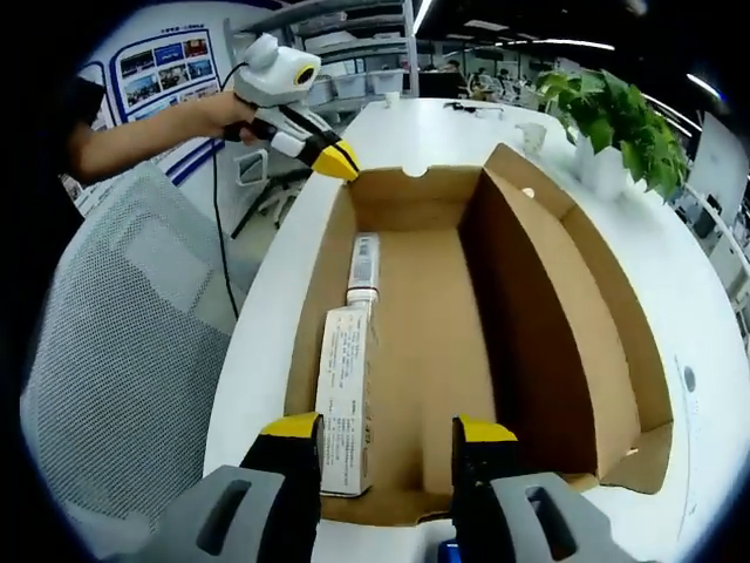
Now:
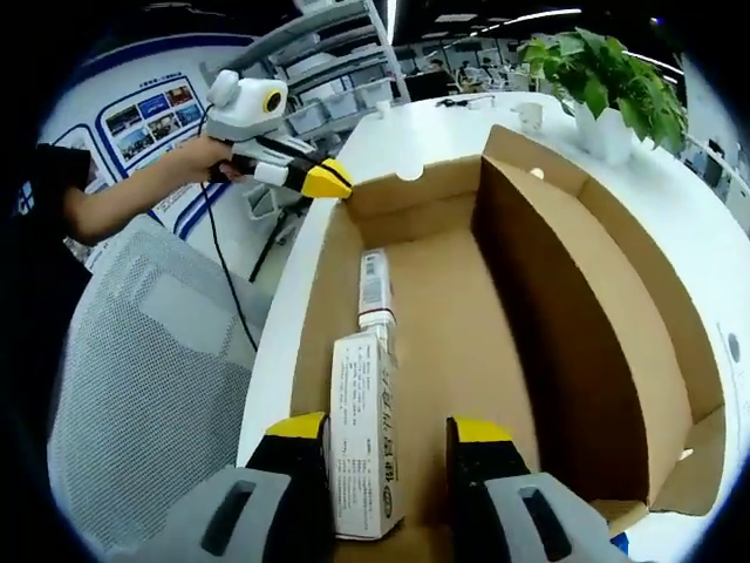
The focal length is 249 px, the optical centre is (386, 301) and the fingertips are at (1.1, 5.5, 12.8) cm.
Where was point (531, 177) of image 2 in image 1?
[522, 195]
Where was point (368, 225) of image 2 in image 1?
[364, 210]
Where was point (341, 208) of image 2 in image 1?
[345, 189]
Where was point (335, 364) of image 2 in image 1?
[327, 332]
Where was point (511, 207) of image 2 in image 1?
[499, 218]
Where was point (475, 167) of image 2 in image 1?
[473, 176]
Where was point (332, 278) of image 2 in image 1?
[330, 253]
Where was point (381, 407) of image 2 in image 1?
[365, 374]
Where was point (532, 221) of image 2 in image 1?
[516, 235]
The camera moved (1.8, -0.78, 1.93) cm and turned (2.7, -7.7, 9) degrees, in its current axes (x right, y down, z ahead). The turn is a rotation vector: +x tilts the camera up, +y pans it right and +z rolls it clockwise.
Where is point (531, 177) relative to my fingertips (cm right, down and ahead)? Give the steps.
Match in image 1: (522, 195)
Lens distortion: too large to triangulate
Estimated depth ≈ 20.0 cm
Right of the camera ≈ 14.8 cm
Down from the camera ≈ -12.7 cm
Offset = (right, down, depth) - fingertips = (14.8, -12.7, 20.0) - (1.1, 5.5, 12.8) = (13.7, -18.2, 7.2) cm
Is that point where the fingertips would close? no
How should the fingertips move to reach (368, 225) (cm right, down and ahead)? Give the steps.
Match in image 1: (364, 210)
Lens distortion: too large to triangulate
Estimated depth ≈ 26.3 cm
Right of the camera ≈ -2.0 cm
Down from the camera ≈ -8.3 cm
Offset = (right, down, depth) - fingertips = (-2.0, -8.3, 26.3) - (1.1, 5.5, 12.8) = (-3.1, -13.8, 13.5) cm
Is that point where the fingertips would close? no
